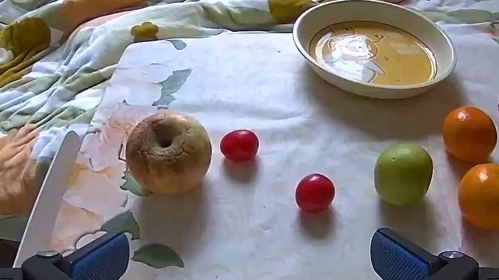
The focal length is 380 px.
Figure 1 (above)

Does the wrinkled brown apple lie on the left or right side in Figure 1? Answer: left
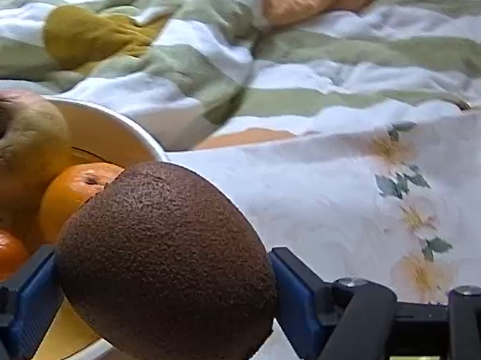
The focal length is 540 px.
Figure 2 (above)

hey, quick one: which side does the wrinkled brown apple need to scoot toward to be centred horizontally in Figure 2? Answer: right
